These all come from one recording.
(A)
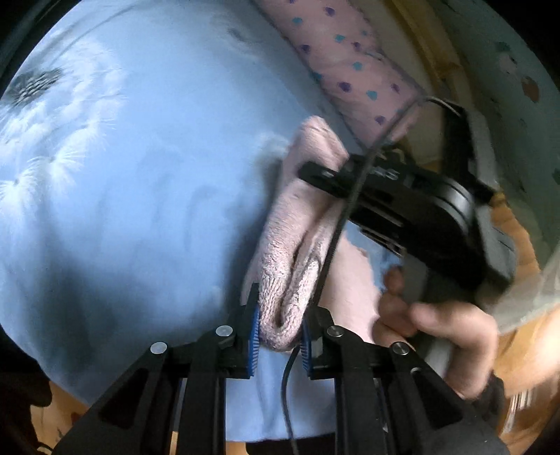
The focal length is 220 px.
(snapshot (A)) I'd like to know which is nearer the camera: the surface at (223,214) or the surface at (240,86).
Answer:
surface at (223,214)
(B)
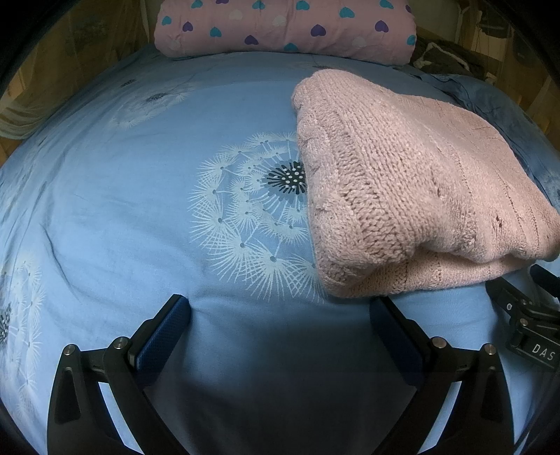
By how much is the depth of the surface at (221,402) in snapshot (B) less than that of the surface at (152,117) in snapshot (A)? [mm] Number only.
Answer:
78
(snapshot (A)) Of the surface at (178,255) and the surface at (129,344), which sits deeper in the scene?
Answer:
surface at (178,255)
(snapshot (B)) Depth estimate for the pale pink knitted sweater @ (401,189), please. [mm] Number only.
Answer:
63
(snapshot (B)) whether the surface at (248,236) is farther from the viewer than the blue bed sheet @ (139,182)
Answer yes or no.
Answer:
no
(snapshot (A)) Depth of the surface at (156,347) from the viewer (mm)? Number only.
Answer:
63
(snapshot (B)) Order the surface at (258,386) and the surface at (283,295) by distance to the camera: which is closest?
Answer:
surface at (258,386)
